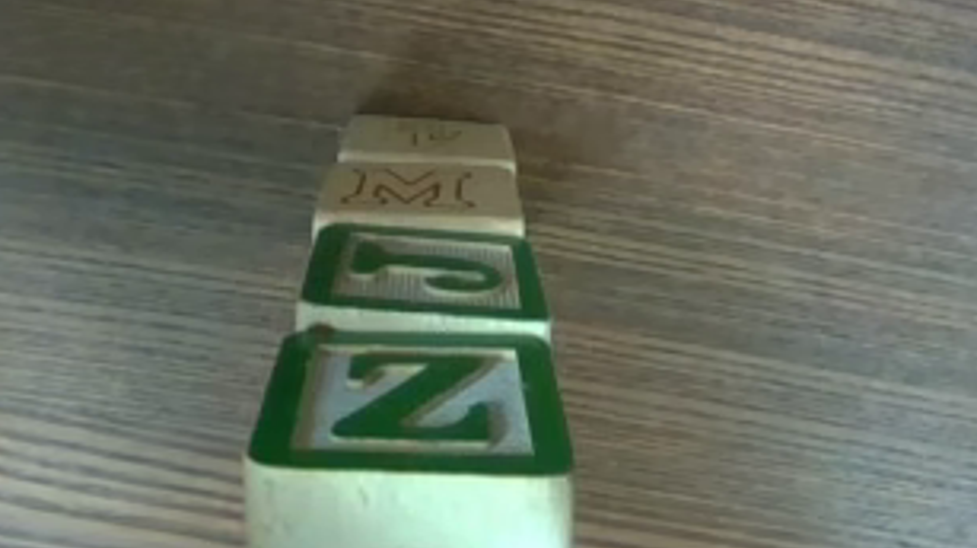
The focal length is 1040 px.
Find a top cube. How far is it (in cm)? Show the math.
Pixel: (380, 141)
Endpoints: (343, 137), (511, 147)
Span in the image = √((511 − 343)² + (147 − 137)²) = 168 px
Real span ≈ 3.0 cm
Depth = focal length × real span / span in the image = 1040 × 3.0 / 168 = 18.6 cm
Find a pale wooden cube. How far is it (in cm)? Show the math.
Pixel: (405, 450)
Endpoints: (248, 530), (566, 537)
Span in the image = √((566 − 248)² + (537 − 530)²) = 318 px
Real span ≈ 2.9 cm
Depth = focal length × real span / span in the image = 1040 × 2.9 / 318 = 9.5 cm
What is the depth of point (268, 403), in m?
0.10
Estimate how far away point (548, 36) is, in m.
0.20
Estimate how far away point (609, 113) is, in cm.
19.9
